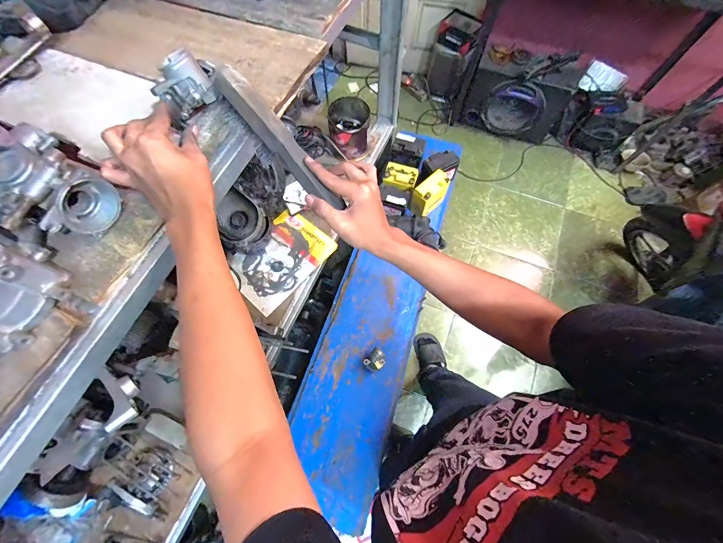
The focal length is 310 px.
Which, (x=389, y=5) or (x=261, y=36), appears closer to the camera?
(x=261, y=36)

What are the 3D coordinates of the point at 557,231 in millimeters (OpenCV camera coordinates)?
(985, -201, 1537)

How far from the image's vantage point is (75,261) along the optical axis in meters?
0.350

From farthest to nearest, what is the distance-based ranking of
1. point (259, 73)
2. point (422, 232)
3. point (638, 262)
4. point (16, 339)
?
point (638, 262) > point (422, 232) > point (259, 73) > point (16, 339)

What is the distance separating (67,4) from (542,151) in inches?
75.89

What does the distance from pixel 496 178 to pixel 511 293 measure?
4.817ft

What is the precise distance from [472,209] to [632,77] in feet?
3.469

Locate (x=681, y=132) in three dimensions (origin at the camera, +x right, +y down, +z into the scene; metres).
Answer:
(1.640, -0.714, 1.568)

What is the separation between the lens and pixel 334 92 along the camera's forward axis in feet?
6.396

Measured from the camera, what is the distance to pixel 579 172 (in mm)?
1638

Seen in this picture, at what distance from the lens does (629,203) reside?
1.537 meters

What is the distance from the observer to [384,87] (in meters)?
1.087

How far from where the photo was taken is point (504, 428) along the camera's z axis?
323 millimetres

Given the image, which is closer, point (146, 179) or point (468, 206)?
point (146, 179)

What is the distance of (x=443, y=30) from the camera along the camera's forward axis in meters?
1.691

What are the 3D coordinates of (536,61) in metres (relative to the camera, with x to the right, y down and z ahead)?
(0.851, -1.019, 1.486)

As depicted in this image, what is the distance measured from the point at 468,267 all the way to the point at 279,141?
0.299 m

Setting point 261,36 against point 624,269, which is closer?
point 261,36

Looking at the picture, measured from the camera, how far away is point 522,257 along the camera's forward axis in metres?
1.489

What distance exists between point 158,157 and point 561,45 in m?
2.006

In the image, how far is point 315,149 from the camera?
1.085 m

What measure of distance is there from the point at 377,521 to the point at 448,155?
3.374ft

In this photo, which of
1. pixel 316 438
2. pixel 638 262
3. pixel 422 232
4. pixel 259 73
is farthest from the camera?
pixel 638 262
